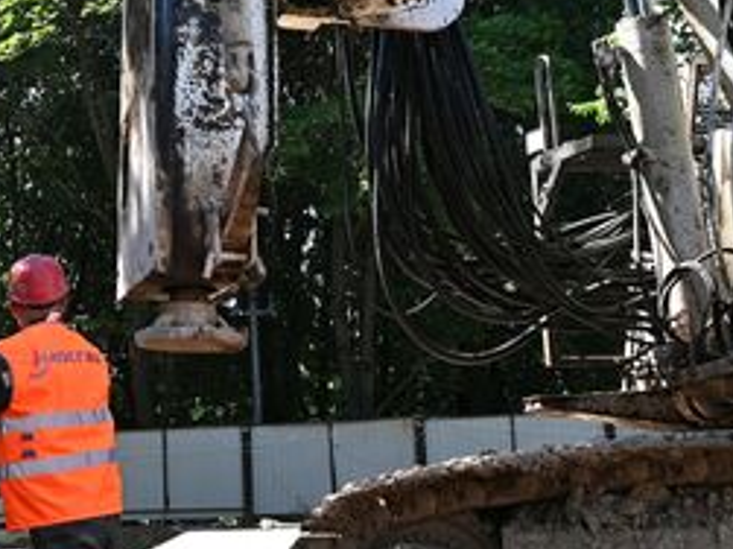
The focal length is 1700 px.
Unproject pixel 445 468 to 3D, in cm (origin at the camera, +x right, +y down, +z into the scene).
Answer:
(29, 74, 667)

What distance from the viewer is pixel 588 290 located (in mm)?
7216

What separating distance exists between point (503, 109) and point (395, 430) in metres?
4.05

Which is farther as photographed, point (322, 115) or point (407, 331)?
point (322, 115)

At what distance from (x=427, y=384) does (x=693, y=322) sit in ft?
65.7

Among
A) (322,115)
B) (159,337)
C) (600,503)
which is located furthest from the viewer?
(322,115)

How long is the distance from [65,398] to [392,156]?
2.00 meters

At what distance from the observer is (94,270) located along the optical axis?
91.1 ft

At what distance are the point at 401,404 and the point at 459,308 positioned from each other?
64.9 feet

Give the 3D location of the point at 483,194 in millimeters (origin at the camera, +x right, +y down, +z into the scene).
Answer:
(449, -317, 6753)

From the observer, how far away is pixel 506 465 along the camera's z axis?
654 cm

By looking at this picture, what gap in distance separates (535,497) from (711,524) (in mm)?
667

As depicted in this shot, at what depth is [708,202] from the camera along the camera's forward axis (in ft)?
23.6

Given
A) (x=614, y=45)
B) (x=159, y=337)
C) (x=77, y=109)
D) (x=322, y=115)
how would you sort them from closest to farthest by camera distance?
(x=159, y=337), (x=614, y=45), (x=322, y=115), (x=77, y=109)

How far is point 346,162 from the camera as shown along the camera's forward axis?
2096 centimetres

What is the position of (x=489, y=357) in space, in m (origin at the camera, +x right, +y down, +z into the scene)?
(0.56, 0.38, 8.08)

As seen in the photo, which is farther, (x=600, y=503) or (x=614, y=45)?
(x=614, y=45)

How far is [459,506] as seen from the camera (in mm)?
6788

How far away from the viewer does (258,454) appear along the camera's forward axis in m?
21.5

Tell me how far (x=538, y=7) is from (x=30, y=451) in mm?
17996

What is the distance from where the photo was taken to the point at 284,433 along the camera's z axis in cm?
2130

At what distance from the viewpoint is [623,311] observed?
24.5 feet

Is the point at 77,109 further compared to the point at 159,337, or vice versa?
the point at 77,109
